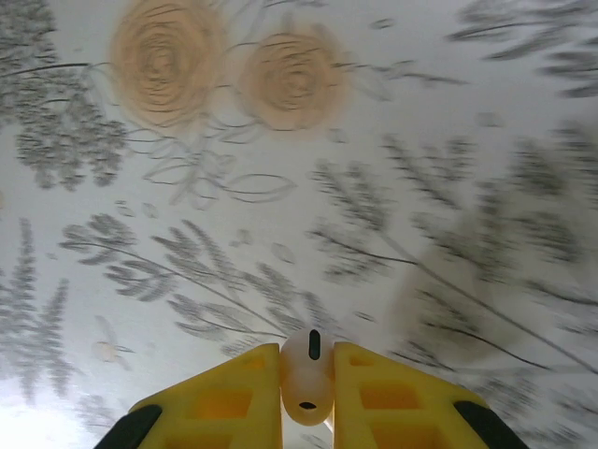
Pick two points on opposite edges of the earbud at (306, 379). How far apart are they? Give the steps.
True span ≈ 2.3 cm
Endpoints: (306, 329), (306, 425)
Span in the image = 425 - 329 = 96 px
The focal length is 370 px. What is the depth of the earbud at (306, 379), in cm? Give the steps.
Depth = focal length * true span / span in the image = 370 * 2.3 / 96 = 8.9 cm
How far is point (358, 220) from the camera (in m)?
0.101
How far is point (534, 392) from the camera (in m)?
0.093
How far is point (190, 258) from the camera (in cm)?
11.8
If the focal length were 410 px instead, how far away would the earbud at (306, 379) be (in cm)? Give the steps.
Depth = focal length * true span / span in the image = 410 * 2.3 / 96 = 9.8 cm
